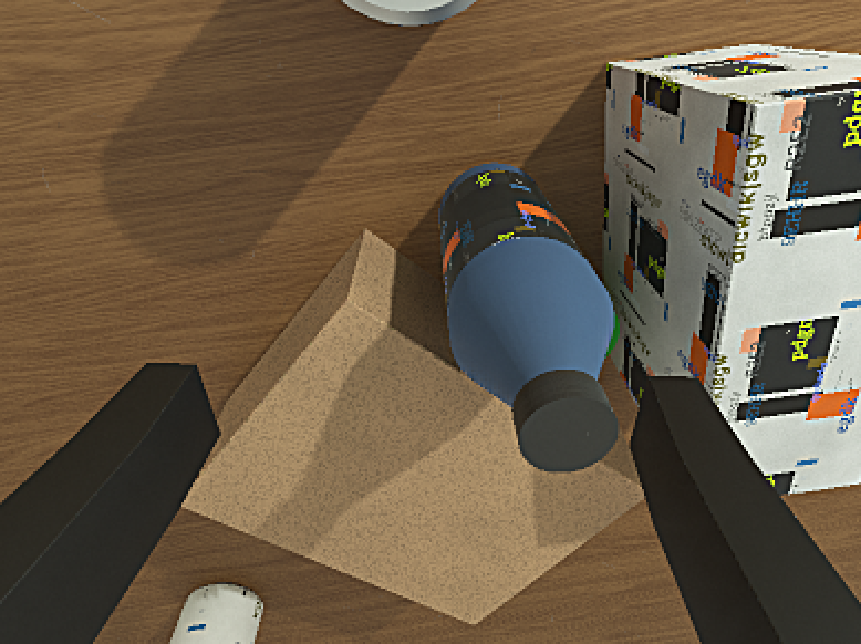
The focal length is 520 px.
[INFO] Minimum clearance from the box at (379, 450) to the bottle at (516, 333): 2.2 cm
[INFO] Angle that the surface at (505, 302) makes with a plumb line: 27°
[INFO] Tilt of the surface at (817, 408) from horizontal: 0°
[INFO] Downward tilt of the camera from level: 58°
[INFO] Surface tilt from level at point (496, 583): 0°
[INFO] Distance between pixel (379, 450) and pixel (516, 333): 14.6 cm
